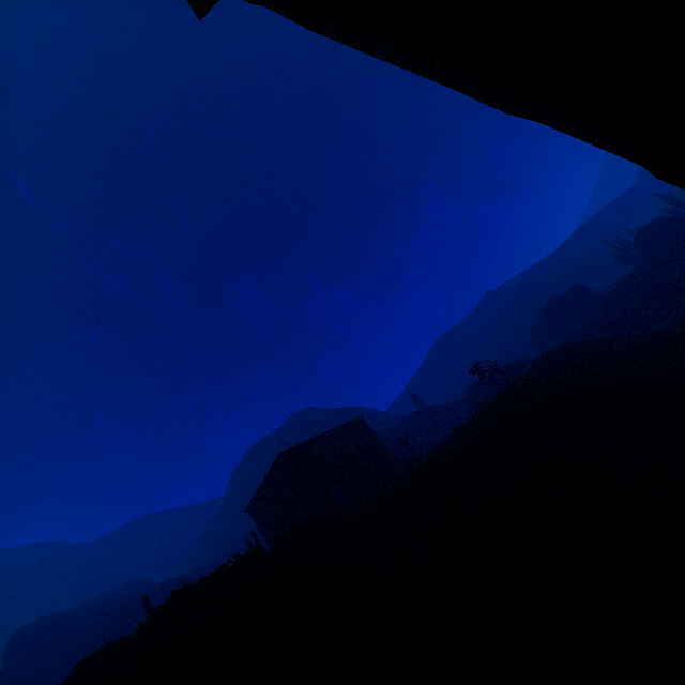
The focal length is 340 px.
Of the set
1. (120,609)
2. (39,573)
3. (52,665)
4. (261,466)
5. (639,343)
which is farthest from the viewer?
(39,573)

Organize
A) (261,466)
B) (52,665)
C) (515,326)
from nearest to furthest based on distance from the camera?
1. (52,665)
2. (261,466)
3. (515,326)

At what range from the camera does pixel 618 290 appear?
125 feet

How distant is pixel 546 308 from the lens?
51.7 meters

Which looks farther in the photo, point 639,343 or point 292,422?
point 292,422

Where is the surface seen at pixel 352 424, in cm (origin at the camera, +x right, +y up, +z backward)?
(95, -763, -3191)

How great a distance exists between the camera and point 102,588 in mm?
74125

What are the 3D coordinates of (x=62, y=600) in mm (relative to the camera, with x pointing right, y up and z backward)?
(-56335, -52026, -68938)

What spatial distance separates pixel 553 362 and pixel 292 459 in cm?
2032

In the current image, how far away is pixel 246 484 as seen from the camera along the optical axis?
66312 millimetres

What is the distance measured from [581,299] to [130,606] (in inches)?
2773

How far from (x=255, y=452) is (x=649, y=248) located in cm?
7536

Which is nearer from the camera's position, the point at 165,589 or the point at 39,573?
the point at 165,589

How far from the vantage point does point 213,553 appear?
59812 millimetres

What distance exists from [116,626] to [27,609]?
48419mm

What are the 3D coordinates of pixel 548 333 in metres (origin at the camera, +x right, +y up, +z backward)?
(30.92, 1.37, -51.41)

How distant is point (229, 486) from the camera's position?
249 ft

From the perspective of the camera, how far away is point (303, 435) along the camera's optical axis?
2680 inches

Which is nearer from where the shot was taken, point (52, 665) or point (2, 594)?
point (52, 665)

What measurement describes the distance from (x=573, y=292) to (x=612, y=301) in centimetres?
1154

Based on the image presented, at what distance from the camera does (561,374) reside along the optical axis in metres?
19.9

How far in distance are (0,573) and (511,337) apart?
12325 cm

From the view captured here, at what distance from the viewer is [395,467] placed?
30125 mm
